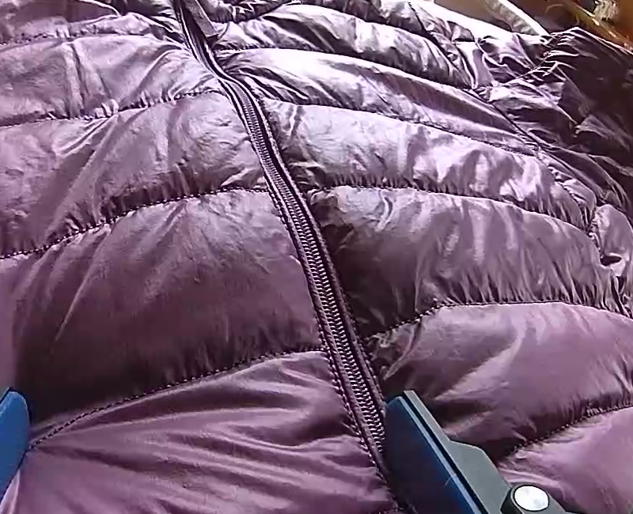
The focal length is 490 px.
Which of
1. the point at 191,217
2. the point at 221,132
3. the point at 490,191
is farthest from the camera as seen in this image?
the point at 490,191

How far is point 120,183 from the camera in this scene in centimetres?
12.8

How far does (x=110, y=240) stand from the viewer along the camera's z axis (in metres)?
0.115

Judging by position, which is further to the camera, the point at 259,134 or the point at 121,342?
the point at 259,134

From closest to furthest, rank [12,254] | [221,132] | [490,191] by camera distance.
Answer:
1. [12,254]
2. [221,132]
3. [490,191]

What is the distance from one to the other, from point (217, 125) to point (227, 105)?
0.048 feet

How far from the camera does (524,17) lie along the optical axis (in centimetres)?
86.9

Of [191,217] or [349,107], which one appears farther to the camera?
[349,107]

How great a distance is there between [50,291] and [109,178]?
0.040 m

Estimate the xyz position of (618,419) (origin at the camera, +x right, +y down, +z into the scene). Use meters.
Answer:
(0.099, 0.049, 0.127)

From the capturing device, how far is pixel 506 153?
8.65 inches

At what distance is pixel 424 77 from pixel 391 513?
23.3 centimetres

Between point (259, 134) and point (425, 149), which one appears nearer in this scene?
point (259, 134)

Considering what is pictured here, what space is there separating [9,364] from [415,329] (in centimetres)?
10.2

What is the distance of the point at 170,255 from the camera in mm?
117

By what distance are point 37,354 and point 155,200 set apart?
53 millimetres

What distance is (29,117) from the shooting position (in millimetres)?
132

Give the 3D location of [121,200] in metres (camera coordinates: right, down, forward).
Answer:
(-0.052, -0.016, 0.124)

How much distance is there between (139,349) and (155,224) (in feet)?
0.115

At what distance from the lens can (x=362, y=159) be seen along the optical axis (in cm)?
16.8

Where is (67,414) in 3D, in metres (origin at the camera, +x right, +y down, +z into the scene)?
(-0.055, 0.036, 0.096)

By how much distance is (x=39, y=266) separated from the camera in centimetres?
10.4

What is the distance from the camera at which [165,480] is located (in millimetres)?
88
